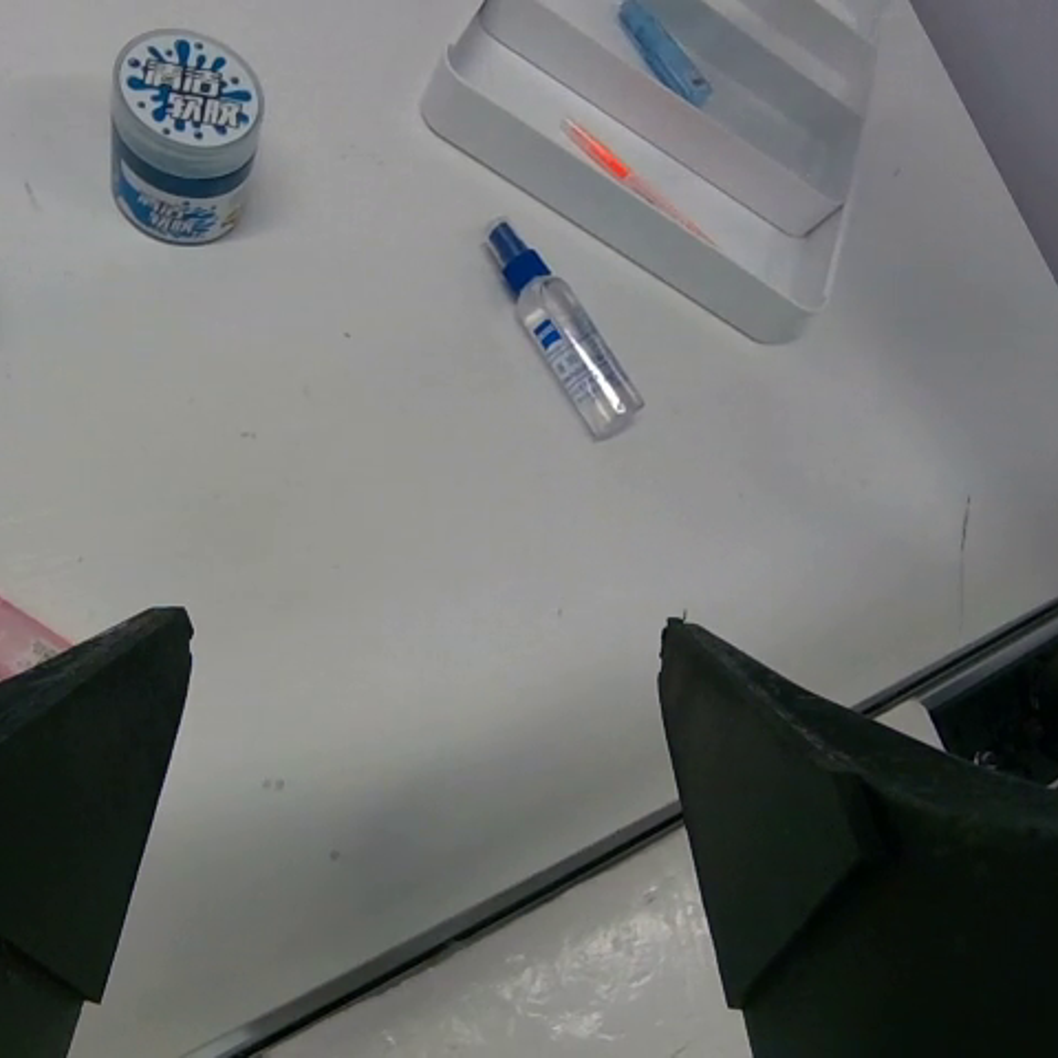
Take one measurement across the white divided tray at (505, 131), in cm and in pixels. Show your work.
Physical size ≈ 27.3 cm
Edge pixels: (430, 83), (828, 287)
Size in pixels = sqrt((828 - 430)^2 + (287 - 83)^2) = 447 px
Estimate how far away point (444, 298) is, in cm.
47.0
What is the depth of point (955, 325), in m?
0.62
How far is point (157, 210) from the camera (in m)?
0.40
